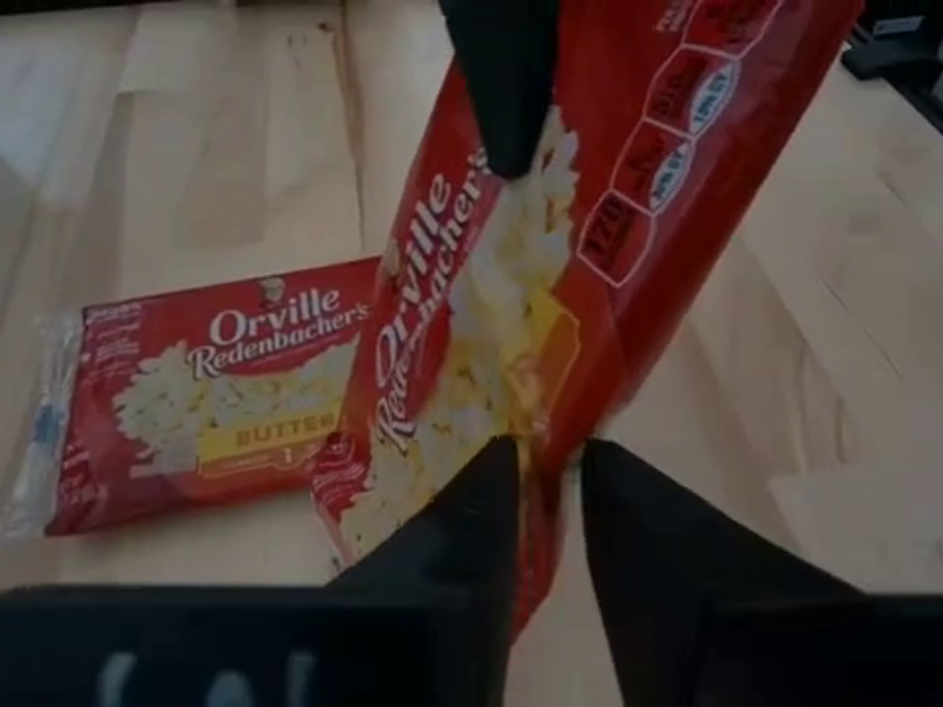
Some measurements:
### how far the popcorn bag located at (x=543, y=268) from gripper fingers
That's about 35 millimeters.

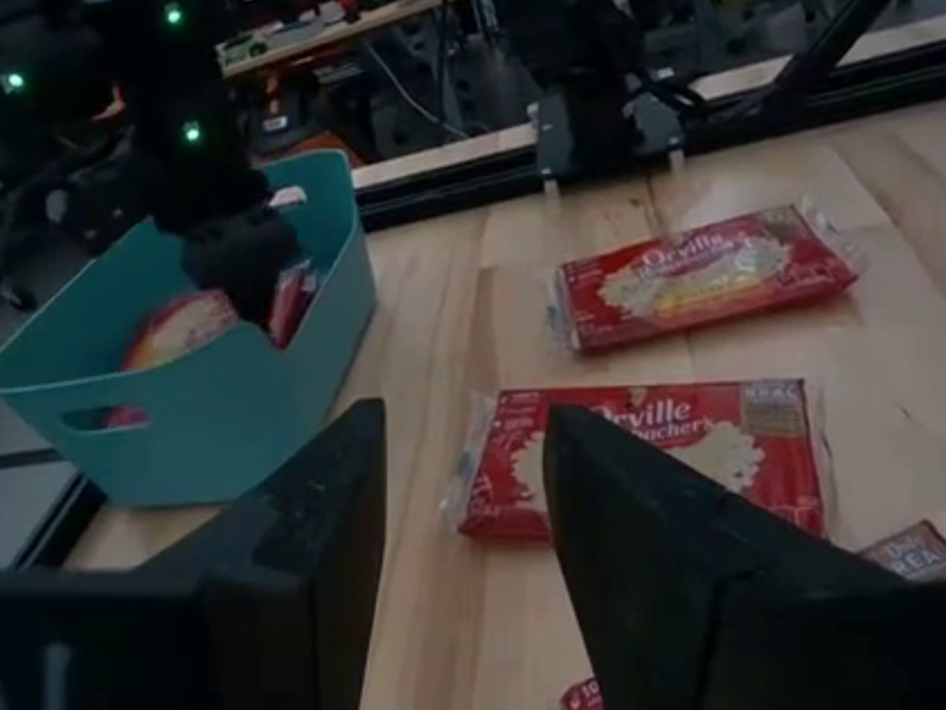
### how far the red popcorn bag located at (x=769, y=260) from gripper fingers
That's about 398 millimeters.

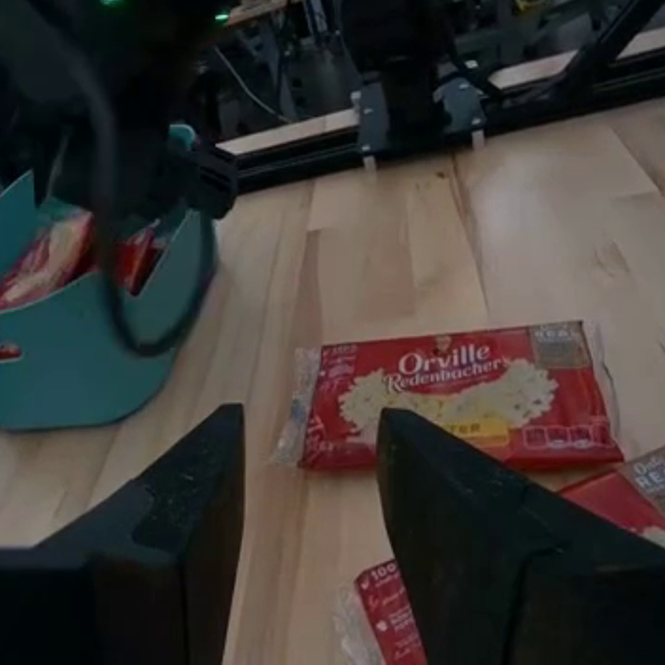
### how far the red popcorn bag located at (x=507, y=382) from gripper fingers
That's about 257 millimeters.

